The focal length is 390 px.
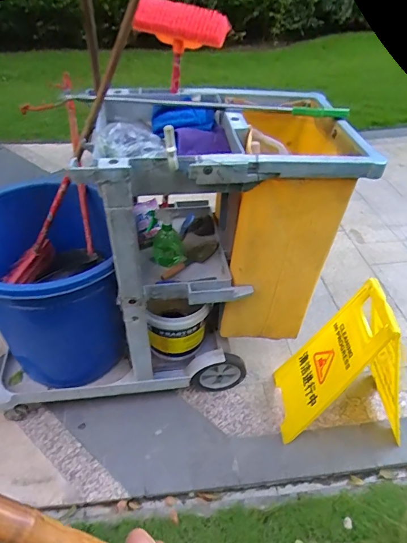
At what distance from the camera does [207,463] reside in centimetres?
130.5

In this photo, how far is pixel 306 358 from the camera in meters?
1.411

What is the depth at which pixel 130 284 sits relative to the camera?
107.1 cm

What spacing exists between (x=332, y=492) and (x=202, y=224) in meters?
1.007

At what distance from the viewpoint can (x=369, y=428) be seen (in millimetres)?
1461

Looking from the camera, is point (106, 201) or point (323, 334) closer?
point (106, 201)

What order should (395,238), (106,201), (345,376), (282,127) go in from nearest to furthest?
(106,201) → (345,376) → (282,127) → (395,238)

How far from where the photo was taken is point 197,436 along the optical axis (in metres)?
1.371

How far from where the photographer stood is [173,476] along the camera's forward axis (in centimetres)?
127.1

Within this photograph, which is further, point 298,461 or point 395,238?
point 395,238

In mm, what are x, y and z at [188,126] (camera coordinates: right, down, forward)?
(-46, -440, 1191)

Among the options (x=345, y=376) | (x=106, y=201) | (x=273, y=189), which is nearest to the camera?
(x=106, y=201)

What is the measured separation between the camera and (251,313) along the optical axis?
131.9cm

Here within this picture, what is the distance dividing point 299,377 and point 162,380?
1.641ft

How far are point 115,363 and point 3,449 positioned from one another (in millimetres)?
449

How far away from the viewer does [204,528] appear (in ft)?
3.784

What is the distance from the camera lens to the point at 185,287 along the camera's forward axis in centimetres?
118.9

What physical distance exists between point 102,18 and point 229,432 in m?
1.620

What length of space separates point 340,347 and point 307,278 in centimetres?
24.7

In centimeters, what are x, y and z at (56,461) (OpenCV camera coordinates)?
(-48.1, 62.4, 128.8)

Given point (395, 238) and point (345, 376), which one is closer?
point (345, 376)

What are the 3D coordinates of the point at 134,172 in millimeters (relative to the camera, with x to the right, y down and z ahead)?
(-160, -231, 911)

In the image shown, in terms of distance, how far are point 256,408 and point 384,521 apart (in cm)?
51.1
